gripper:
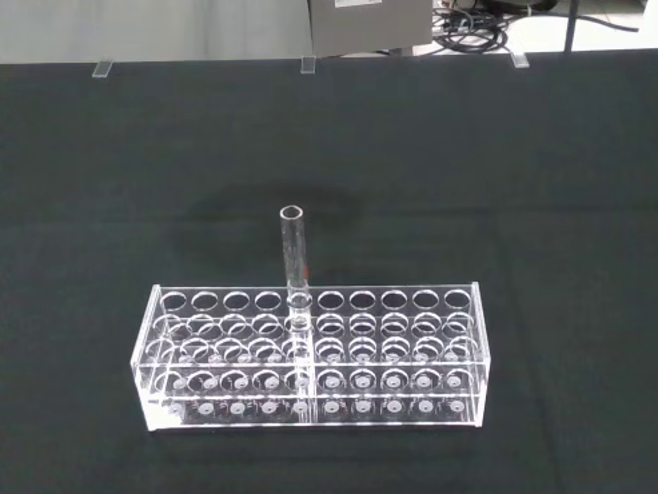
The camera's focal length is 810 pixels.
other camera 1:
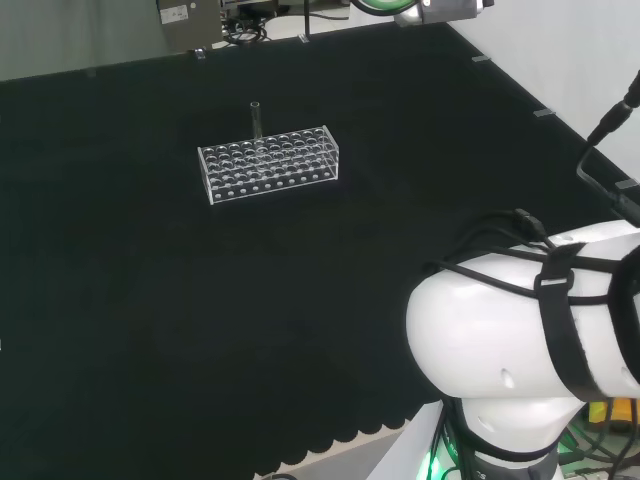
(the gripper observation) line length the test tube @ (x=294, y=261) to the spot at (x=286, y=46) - 1665 millimeters
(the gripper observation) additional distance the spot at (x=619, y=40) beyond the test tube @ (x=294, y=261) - 1983 millimeters
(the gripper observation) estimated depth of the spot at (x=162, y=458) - 601 millimeters
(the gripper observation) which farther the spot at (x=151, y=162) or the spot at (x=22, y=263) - the spot at (x=151, y=162)
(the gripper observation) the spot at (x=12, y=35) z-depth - 1899 millimeters
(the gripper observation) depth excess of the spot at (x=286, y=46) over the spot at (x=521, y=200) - 1337 millimeters
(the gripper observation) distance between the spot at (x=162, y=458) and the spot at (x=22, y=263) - 275 millimeters
